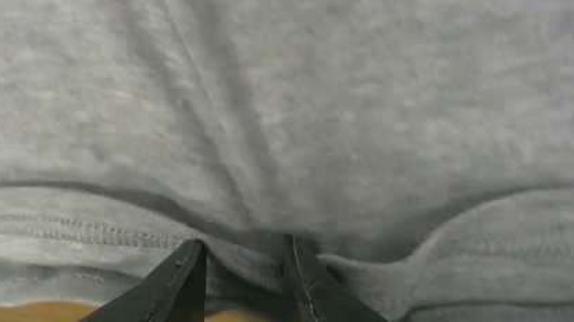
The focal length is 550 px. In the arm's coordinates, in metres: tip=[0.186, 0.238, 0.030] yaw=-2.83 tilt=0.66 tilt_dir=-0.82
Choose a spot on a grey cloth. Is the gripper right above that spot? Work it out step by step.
Grey cloth: at (97, 56)
Spot straight below the gripper: (264, 228)
Error right in the picture ~ -0.048 m
Error up in the picture ~ 0.051 m
Picture right, in the arm's axes = (cos(yaw), sin(yaw)) = (cos(-2.83), sin(-2.83)) = (-0.952, -0.307)
Picture up, in the arm's axes = (-sin(yaw), cos(yaw)) = (0.307, -0.952)
Move = error right * picture right + error up * picture up = -0.048 * (-0.952, -0.307) + 0.051 * (0.307, -0.952) = (0.061, -0.034) m
New position = tip + move = (0.186, 0.238) + (0.061, -0.034) = (0.247, 0.204) m
Length of the move = sqrt(0.061**2 + (-0.034)**2) = 0.070 m
Lined up (within 0.02 m)? 0.070 >= 0.02, so no
